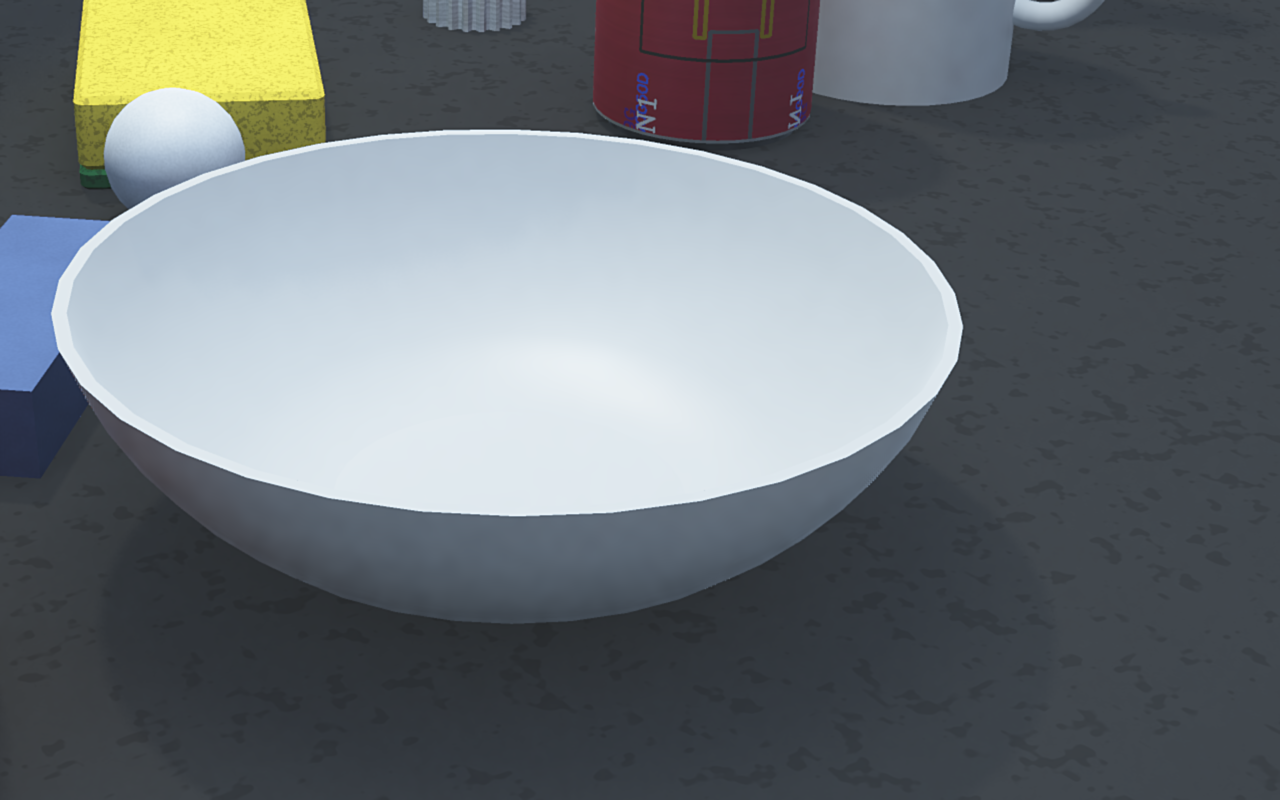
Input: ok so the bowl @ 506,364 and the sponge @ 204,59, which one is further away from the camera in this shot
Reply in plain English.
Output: That would be the sponge.
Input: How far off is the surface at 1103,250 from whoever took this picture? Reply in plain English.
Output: Somewhere near 0.627 m.
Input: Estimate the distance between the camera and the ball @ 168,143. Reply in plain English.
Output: Roughly 0.587 m.
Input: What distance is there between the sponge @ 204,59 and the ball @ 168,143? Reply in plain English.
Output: It's about 0.078 m.
